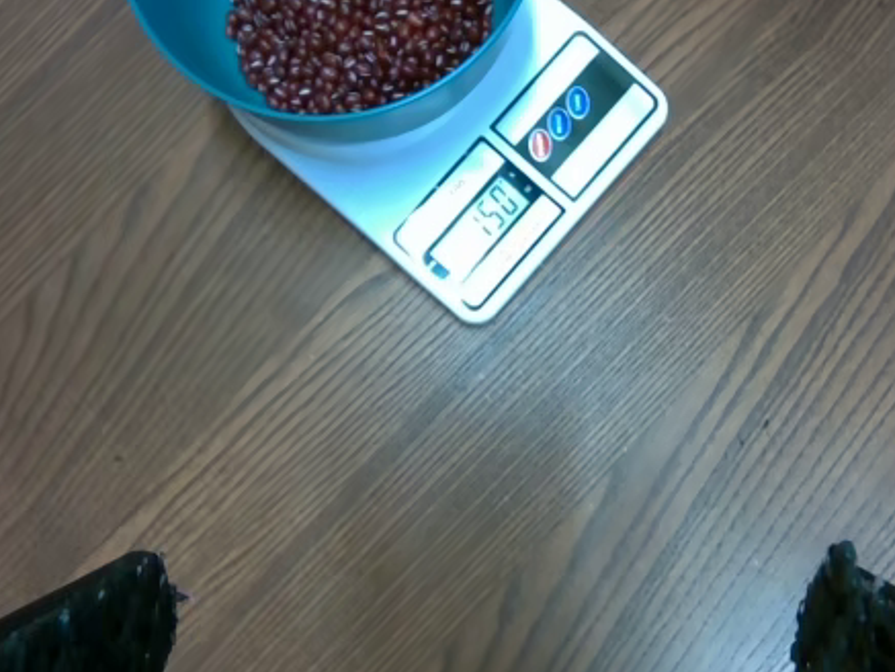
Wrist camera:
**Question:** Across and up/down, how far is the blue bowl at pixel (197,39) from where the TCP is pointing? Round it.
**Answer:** 13 centimetres to the left; 7 centimetres up

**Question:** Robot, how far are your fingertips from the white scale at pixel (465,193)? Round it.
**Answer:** 25 centimetres

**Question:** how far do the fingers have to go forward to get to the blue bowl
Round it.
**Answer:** 24 centimetres

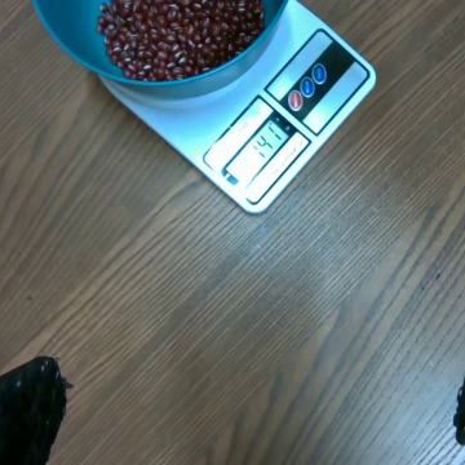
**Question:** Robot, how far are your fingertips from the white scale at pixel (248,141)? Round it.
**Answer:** 25 centimetres

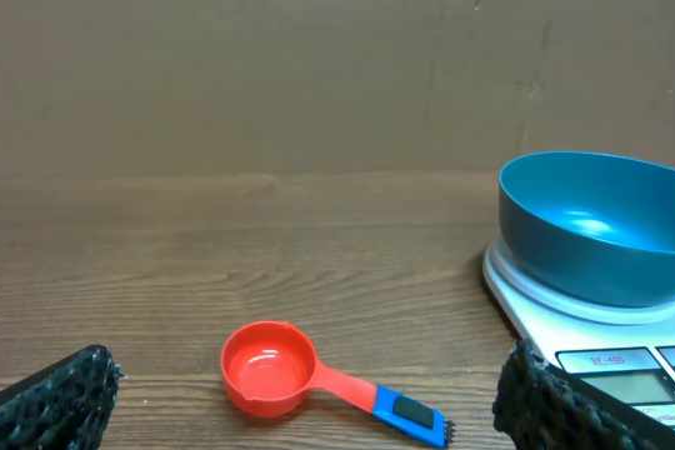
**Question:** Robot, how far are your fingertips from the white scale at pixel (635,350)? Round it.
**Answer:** 30 centimetres

